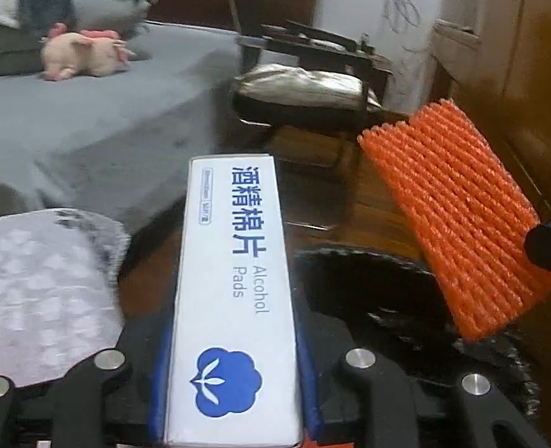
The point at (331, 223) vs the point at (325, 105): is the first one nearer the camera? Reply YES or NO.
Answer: NO
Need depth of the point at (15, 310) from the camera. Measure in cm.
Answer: approx. 28.7 centimeters
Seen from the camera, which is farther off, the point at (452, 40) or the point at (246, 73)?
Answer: the point at (452, 40)
